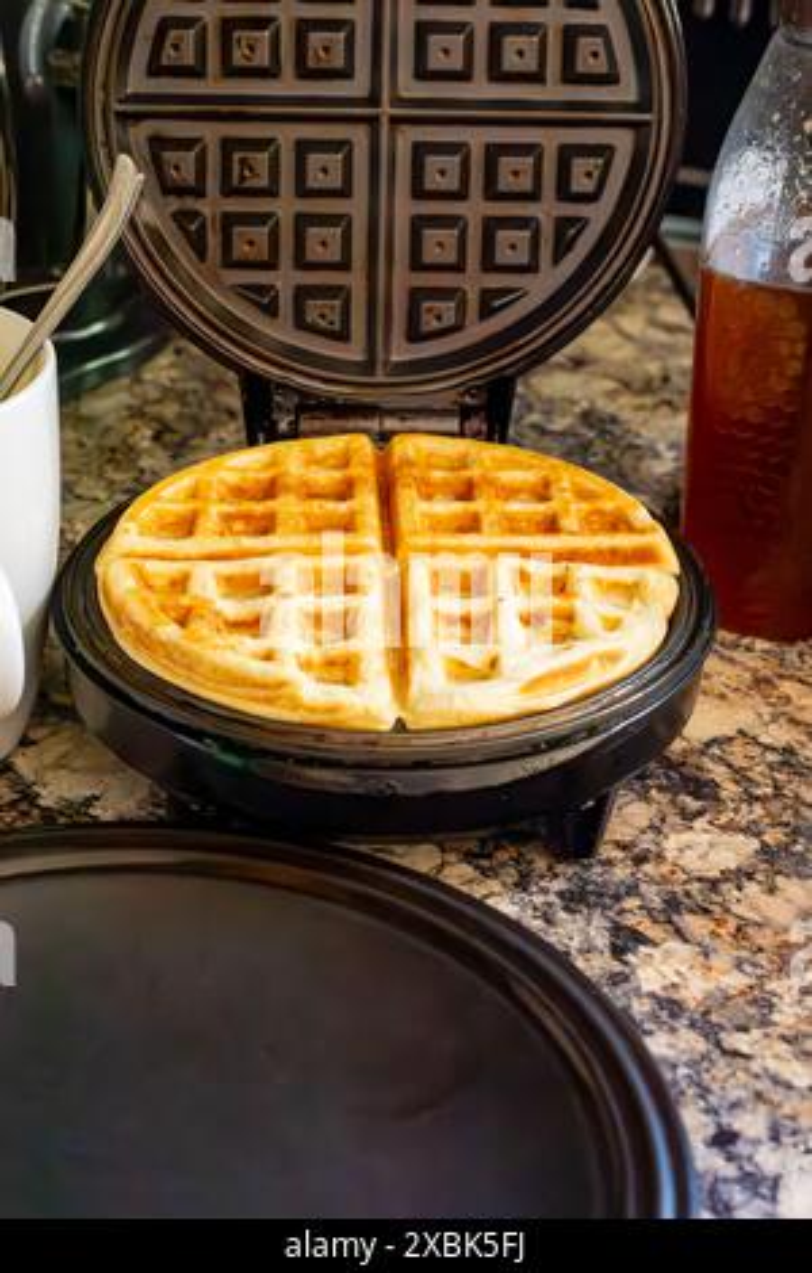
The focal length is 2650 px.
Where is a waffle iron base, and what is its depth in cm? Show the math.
Position in the image: (385, 765)
Opposite edges: (82, 716), (656, 754)
Apparent span = √((656 - 82)² + (754 - 716)²) = 575 px
Actual span ≈ 16.9 cm
Distance from the camera = focal length · actual span / apparent span = 2650 · 16.9 / 575 = 77.9 cm
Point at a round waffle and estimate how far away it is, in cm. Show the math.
Position in the image: (391, 580)
Opposite edges: (98, 580), (678, 586)
Apparent span = √((678 - 98)² + (586 - 580)²) = 580 px
Actual span ≈ 18.5 cm
Distance from the camera = focal length · actual span / apparent span = 2650 · 18.5 / 580 = 84.5 cm
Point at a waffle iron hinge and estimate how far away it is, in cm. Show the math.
Position in the image: (374, 421)
Opposite edges: (244, 415), (510, 415)
Apparent span = 510 - 244 = 266 px
Actual span ≈ 9.5 cm
Distance from the camera = focal length · actual span / apparent span = 2650 · 9.5 / 266 = 94.6 cm
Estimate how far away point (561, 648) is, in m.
0.804
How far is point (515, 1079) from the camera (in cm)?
72.4
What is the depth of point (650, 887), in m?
0.817
